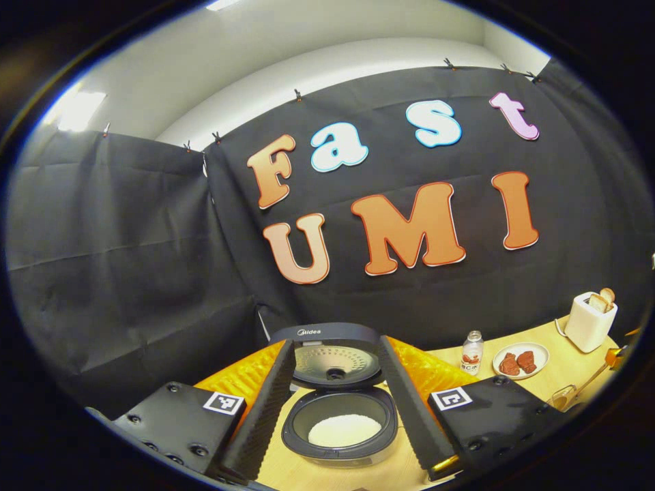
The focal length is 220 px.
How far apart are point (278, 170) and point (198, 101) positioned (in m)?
1.50

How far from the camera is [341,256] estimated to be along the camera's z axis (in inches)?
32.33

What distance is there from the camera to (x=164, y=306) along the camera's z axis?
623 mm

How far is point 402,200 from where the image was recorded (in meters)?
0.67

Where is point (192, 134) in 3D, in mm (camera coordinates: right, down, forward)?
(-1052, -991, 1251)

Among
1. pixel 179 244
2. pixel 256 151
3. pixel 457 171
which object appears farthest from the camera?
pixel 256 151

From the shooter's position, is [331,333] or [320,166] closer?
[331,333]

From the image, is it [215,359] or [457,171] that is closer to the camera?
[457,171]

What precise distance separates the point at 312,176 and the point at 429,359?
2.798 ft

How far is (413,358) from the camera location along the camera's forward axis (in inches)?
4.19

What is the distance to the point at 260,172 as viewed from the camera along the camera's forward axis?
97.4 cm

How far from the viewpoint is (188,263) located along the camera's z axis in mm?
817

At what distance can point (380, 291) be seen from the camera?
0.77 meters

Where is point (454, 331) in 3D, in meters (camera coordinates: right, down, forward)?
(0.460, 0.353, 0.640)

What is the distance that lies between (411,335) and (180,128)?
2.29 m

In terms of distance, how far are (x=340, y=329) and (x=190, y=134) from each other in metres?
1.85

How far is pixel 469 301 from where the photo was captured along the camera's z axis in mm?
605

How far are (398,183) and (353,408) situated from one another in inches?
29.01

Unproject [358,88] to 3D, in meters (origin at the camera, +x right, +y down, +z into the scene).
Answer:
(0.131, -0.765, 0.696)

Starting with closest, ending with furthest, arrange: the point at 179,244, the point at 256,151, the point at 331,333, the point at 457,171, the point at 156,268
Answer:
the point at 331,333, the point at 457,171, the point at 156,268, the point at 179,244, the point at 256,151

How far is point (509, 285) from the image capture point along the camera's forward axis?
528 mm

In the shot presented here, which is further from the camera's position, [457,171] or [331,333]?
[457,171]

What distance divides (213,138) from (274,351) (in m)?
1.55
